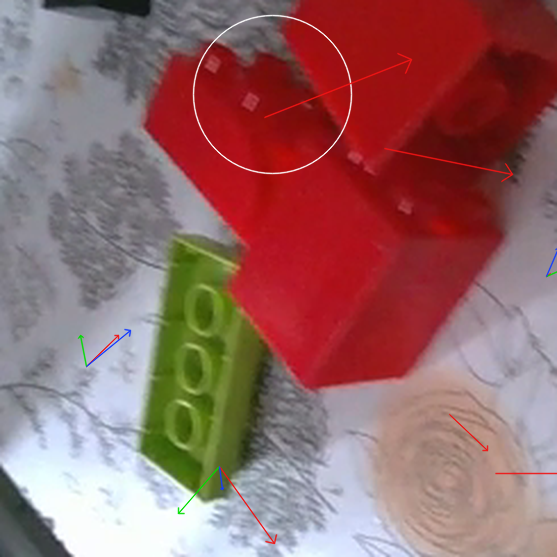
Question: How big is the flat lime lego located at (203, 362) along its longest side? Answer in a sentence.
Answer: I'd guess 65 mm.

